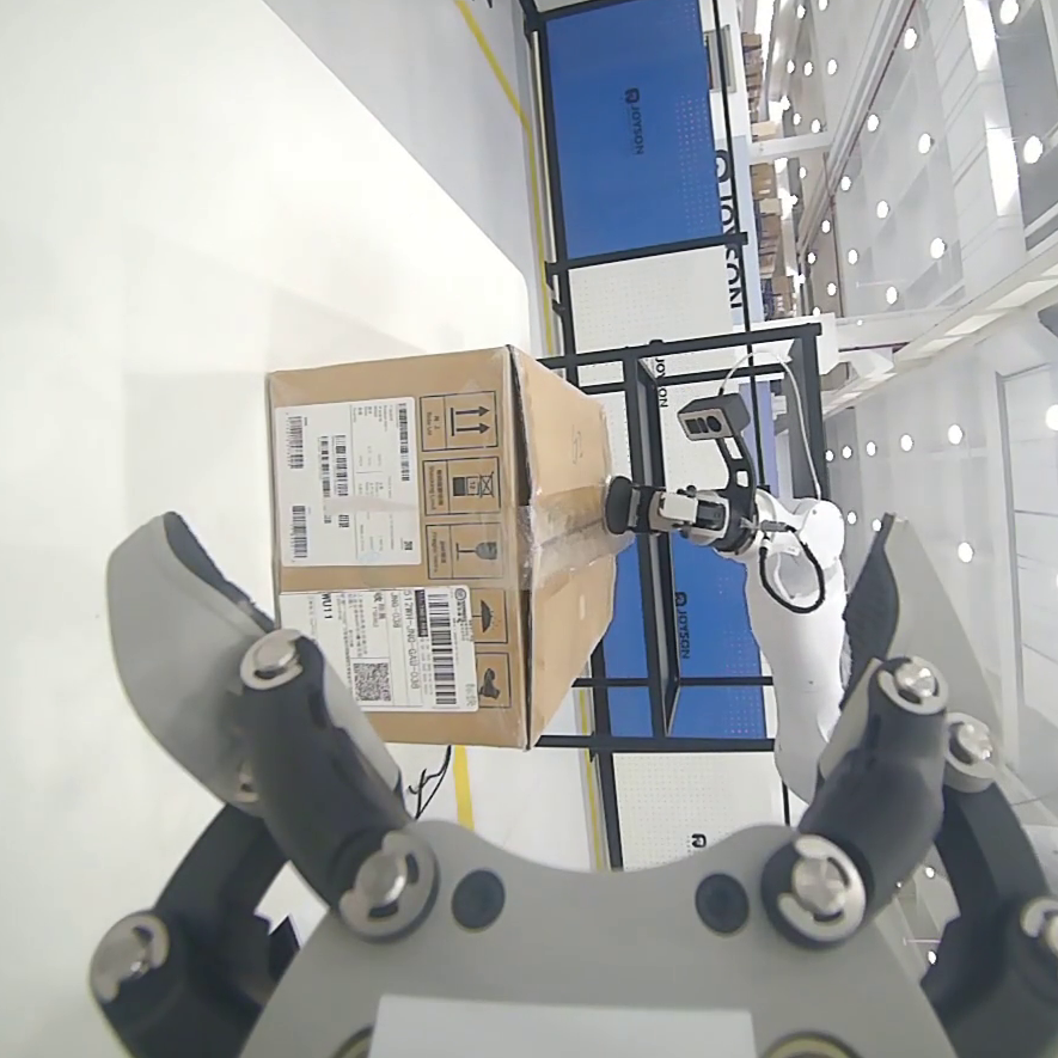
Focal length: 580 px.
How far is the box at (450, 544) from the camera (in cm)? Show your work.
True span ≈ 23.0 cm
Endpoints: (443, 355), (458, 742)
Apparent span = √((458 − 443)² + (742 − 355)²) = 387 px
Distance from the camera = focal length × true span / apparent span = 580 × 23.0 / 387 = 34.5 cm
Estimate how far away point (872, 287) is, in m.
5.200
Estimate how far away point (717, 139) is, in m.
3.187
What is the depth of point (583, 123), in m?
3.303
